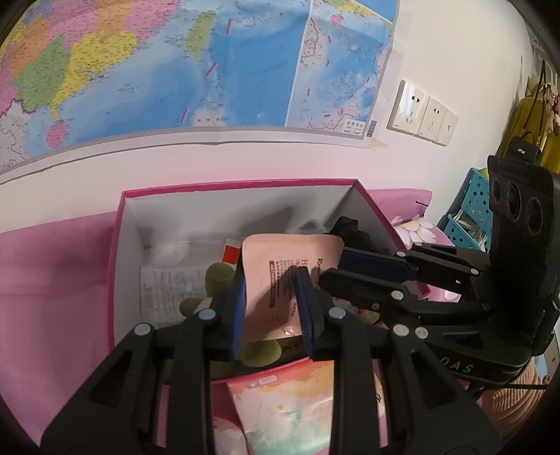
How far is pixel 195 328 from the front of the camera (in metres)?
0.068

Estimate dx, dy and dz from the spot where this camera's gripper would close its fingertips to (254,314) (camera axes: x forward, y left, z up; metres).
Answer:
(-0.018, 0.009, -0.018)

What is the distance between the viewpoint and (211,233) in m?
0.261

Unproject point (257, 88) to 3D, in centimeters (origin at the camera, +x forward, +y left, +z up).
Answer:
(19.4, 1.5, 13.6)

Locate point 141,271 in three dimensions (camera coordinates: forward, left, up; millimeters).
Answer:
(201, 143, -57)

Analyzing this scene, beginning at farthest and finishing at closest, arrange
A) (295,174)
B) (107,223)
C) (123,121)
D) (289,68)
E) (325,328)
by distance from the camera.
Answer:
(295,174) > (107,223) > (289,68) > (123,121) > (325,328)

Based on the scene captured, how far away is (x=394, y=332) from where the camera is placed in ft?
0.205

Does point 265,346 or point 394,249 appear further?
point 394,249

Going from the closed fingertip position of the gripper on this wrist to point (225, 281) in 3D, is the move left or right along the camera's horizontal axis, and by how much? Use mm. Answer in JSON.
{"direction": "left", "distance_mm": 36}

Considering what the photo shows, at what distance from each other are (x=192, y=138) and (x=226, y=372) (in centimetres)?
22.0

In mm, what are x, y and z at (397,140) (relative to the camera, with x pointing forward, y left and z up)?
(309, -216, 136)

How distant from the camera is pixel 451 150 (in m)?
0.389

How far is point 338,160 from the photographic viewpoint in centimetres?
30.3

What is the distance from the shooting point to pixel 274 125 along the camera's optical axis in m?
0.232

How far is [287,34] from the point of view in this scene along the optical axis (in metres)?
0.158

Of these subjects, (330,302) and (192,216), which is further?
(192,216)

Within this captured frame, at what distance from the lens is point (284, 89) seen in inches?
8.03

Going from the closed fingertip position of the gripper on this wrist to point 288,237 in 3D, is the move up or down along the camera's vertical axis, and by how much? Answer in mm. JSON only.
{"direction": "up", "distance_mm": 24}

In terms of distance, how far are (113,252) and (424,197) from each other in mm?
591

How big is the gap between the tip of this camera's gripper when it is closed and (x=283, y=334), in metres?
0.038

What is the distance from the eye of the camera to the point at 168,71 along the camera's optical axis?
0.490ft

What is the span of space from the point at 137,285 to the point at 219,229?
0.120 m

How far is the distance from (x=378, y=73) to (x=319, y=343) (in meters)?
0.309

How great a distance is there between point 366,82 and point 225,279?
0.284 metres

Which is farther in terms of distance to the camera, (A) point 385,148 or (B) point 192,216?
(A) point 385,148

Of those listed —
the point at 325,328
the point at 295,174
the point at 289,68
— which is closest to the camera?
the point at 325,328

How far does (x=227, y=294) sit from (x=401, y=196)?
1.423 feet
